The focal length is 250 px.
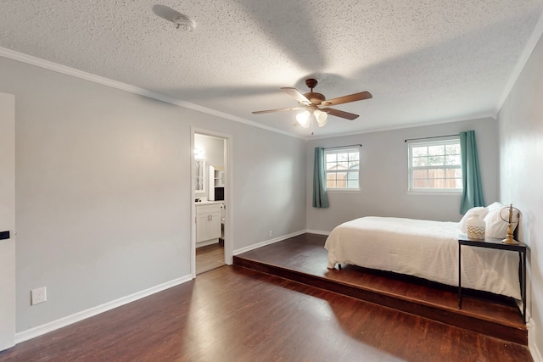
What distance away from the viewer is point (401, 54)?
2.19m

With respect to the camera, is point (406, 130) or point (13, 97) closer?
point (13, 97)

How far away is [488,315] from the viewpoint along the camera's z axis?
225 centimetres

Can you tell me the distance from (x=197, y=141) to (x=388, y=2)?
485 centimetres

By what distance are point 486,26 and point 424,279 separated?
2593 millimetres

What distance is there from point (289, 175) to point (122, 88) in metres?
3.52

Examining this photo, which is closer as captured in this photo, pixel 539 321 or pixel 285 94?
pixel 539 321

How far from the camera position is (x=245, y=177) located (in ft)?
14.6

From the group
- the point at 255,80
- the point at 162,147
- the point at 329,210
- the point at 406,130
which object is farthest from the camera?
the point at 329,210

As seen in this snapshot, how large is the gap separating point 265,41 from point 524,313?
3092 mm

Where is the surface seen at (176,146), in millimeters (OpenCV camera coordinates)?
(-1260, -459, 3365)

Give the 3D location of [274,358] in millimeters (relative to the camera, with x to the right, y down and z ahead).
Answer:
(22, 1341, 1927)

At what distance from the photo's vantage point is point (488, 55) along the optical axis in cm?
219

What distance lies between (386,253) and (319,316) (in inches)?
46.7

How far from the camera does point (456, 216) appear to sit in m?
4.38

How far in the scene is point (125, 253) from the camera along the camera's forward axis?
2.84 metres

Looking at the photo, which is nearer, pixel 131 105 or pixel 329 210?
pixel 131 105

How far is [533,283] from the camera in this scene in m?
2.04

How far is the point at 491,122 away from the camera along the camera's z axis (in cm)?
407

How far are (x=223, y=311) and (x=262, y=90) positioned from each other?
248 centimetres

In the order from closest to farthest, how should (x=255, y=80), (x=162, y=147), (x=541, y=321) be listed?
(x=541, y=321)
(x=255, y=80)
(x=162, y=147)

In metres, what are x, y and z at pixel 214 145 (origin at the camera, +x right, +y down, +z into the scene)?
(-1.36, -0.84, 6.04)

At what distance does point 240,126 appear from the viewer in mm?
4363
